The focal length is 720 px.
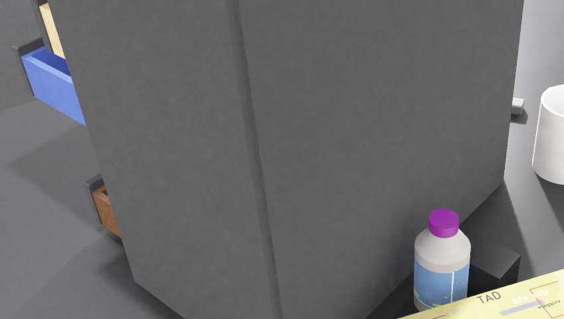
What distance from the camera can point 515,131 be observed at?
1040 millimetres

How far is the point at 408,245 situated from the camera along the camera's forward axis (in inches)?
31.81

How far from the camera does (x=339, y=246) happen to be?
0.694m

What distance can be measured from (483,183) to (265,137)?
1.466 feet

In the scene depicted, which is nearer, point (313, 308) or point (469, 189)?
point (313, 308)

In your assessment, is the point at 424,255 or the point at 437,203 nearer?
the point at 424,255

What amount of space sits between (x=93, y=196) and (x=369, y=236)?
370 millimetres

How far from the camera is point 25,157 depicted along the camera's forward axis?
43.52 inches

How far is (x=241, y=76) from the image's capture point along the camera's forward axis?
20.04 inches

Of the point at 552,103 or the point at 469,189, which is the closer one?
the point at 469,189

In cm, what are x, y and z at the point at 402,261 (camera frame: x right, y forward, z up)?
(13.5, 81.2, -11.5)

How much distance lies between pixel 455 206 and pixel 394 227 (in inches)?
5.34

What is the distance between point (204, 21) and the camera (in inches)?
19.65

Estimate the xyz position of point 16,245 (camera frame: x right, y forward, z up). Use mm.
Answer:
(-347, 946, -113)

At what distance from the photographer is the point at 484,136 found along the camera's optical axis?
0.856 m

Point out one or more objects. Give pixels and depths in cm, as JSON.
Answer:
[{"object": "mug", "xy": [550, 137], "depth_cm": 91.2}, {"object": "block", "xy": [491, 267], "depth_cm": 77.6}, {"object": "bottle", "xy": [441, 262], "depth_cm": 73.3}]

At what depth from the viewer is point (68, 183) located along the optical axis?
3.424ft

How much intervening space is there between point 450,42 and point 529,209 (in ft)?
0.995
